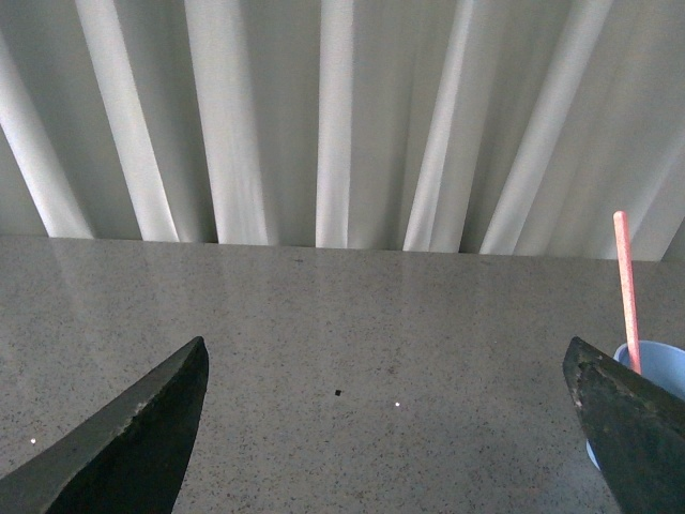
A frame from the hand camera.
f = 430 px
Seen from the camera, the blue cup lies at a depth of 0.347m.
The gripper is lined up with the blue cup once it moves 0.254m right and 0.174m down.
